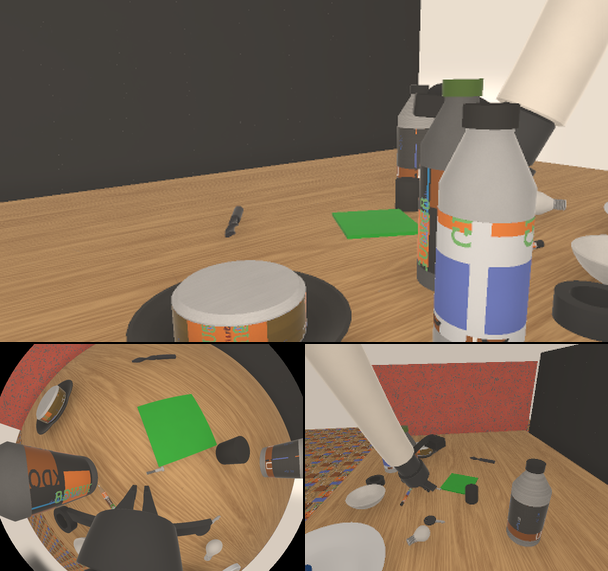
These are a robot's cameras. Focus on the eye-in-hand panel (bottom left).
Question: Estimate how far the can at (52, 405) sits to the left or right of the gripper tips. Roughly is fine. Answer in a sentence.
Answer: Measured left/right from the fingertips, the can at (52, 405) sits 18 cm to the left.

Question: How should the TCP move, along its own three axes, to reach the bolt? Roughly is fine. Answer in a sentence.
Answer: Seen from the gripper's frame, the fingertips reach the bolt by moving 2 cm to the right, 2 cm up and 1 cm forward.

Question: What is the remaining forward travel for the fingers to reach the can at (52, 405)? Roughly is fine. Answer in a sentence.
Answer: Along the gripper's pointing direction, the can at (52, 405) lies ahead of the fingertips by 4 cm.

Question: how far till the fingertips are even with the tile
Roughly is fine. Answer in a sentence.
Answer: The fingertips would come level with the tile after a forward move of 3 cm.

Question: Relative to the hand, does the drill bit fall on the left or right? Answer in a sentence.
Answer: Relative to my fingers, the drill bit is on my right.

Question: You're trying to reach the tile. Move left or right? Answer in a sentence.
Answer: The tile is positioned to the gripper's right.

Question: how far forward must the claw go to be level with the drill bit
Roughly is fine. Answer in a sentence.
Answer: The along-axis distance from the fingertips to the drill bit works out to 10 cm.

